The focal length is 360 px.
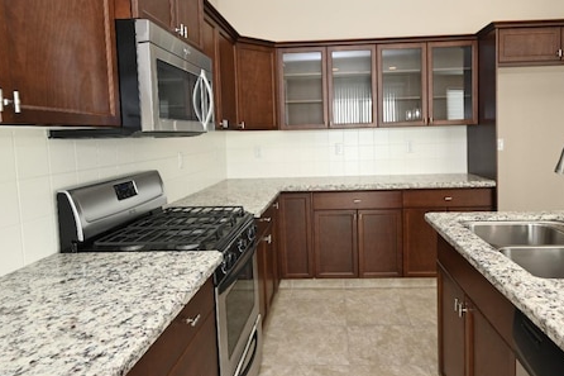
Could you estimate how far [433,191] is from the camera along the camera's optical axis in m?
3.04

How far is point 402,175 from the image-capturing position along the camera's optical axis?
3.54 meters

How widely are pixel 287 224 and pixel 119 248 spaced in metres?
1.88

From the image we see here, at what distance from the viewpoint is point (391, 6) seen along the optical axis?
3.32 metres

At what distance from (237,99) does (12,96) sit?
2226 millimetres

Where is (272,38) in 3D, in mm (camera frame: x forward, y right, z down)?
(3512, -84, -1492)

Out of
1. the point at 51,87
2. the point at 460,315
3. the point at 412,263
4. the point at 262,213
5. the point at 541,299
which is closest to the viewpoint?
the point at 541,299

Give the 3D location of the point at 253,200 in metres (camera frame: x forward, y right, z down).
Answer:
(2.52, -0.18, 0.08)

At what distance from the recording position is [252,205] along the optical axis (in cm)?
235

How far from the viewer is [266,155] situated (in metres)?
3.72

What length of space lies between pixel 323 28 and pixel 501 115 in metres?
1.93

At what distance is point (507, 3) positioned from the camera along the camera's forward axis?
3.18 metres

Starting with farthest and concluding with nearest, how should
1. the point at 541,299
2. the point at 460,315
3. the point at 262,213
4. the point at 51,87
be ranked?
the point at 262,213
the point at 460,315
the point at 51,87
the point at 541,299

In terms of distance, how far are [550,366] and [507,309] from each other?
0.71 feet

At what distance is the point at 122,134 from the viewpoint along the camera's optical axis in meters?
1.52

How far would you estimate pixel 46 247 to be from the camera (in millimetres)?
1479

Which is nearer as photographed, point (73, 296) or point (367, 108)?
point (73, 296)

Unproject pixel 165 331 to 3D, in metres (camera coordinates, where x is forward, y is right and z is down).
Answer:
(1.04, -0.31, 0.38)

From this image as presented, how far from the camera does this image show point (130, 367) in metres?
0.80

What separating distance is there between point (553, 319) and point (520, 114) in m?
3.16

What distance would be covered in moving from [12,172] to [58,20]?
563 mm

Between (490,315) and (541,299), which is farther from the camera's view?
(490,315)

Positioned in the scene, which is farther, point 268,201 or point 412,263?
point 412,263
